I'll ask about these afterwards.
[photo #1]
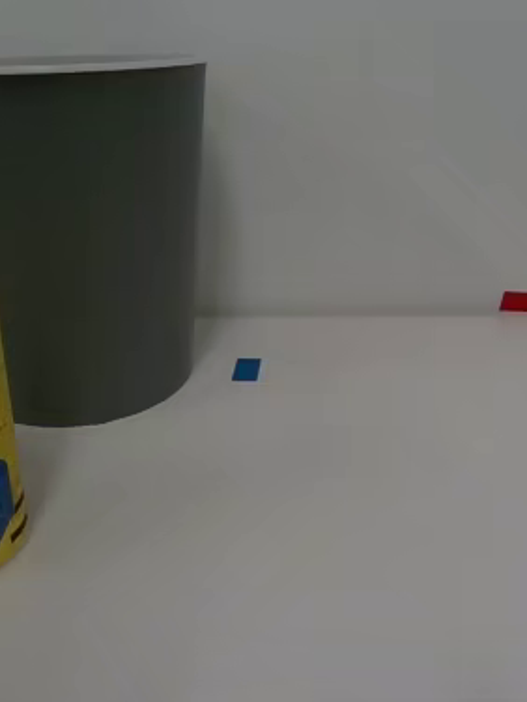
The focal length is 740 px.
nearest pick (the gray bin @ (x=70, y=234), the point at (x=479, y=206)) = The gray bin @ (x=70, y=234).
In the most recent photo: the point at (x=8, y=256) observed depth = 43.2 cm.
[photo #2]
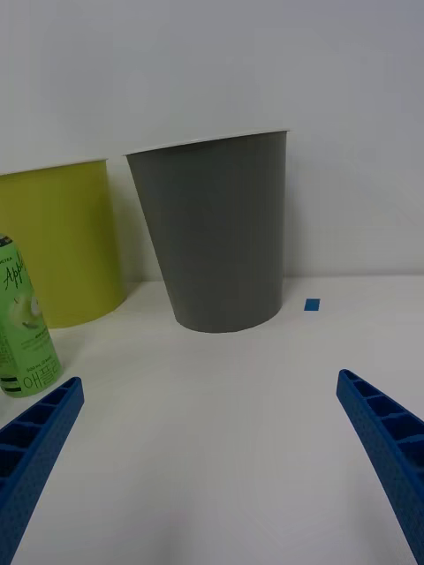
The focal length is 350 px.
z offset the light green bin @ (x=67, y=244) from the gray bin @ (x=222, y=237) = 9.3 cm.
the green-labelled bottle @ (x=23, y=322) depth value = 35.1 cm.
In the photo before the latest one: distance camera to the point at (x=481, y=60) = 54.8 cm.
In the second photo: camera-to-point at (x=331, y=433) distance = 27.2 cm.
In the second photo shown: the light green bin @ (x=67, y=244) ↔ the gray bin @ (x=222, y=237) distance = 23.2 cm.
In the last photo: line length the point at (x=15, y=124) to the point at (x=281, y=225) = 50.0 cm.
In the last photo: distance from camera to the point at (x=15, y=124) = 59.5 cm.
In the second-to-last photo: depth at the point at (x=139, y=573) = 36.9 cm.
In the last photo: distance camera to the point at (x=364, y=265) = 54.1 cm.
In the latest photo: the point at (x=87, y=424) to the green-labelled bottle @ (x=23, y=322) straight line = 12.3 cm.
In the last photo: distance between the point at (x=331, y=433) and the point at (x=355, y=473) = 3.8 cm.
